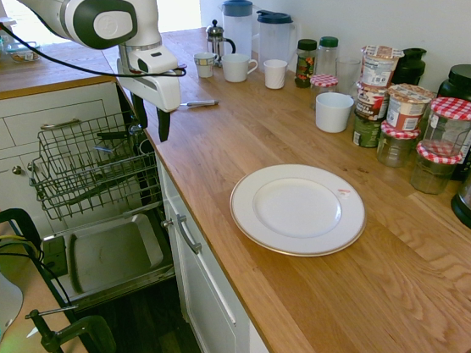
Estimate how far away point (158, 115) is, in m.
0.71
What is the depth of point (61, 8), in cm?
55.7
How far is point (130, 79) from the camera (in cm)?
72.9
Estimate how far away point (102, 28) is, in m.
0.55
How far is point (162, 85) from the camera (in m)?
0.64
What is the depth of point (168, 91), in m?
0.65
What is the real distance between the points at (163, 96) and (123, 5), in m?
0.17
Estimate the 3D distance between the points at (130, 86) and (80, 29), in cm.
21.5
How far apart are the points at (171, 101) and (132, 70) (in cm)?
10.9
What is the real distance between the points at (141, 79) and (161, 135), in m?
0.13
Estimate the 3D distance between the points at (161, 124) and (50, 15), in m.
0.28
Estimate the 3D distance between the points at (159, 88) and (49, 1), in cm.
23.7
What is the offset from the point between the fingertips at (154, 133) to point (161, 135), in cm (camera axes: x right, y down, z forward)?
2.8, 0.6, -4.7
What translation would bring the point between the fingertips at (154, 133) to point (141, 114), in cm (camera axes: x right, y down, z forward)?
-3.2, -4.5, -0.1
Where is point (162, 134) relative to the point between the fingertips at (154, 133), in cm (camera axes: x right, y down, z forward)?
3.0, 0.4, -4.8
